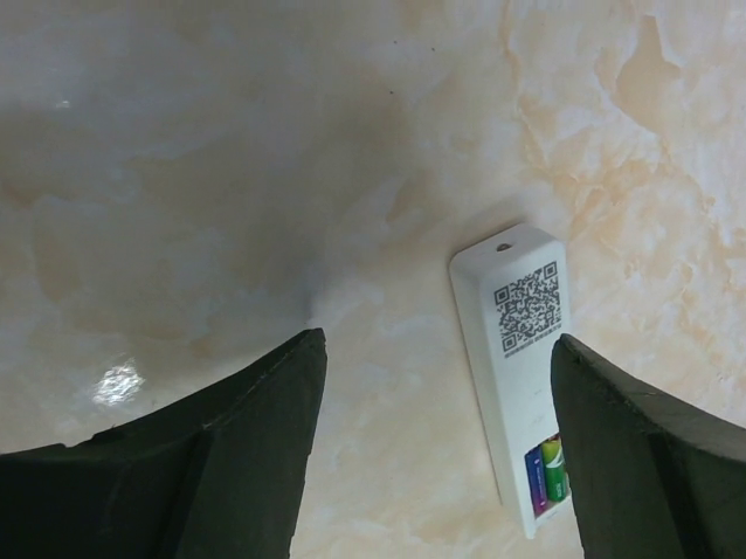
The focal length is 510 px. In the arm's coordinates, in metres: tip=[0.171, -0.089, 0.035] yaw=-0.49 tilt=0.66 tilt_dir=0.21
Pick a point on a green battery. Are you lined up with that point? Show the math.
Green battery: at (558, 491)
Where the gripper would land if lowered straight down: (395, 310)
Offset right in the image ≈ 0.069 m
Offset up in the image ≈ -0.105 m
Image right, in the arm's axes = (cos(yaw), sin(yaw)) = (cos(-0.49), sin(-0.49)) = (0.882, -0.471)
Image up, in the arm's axes = (-sin(yaw), cos(yaw)) = (0.471, 0.882)
Move = offset right × image right + offset up × image up = 0.069 × (0.882, -0.471) + (-0.105) × (0.471, 0.882) = (0.011, -0.125) m
New position = tip + move = (0.171, -0.089) + (0.011, -0.125) = (0.182, -0.214) m
Distance to move = √(0.011² + (-0.125)²) = 0.125 m
Lined up (within 0.02 m)? 0.125 ≥ 0.02, so no
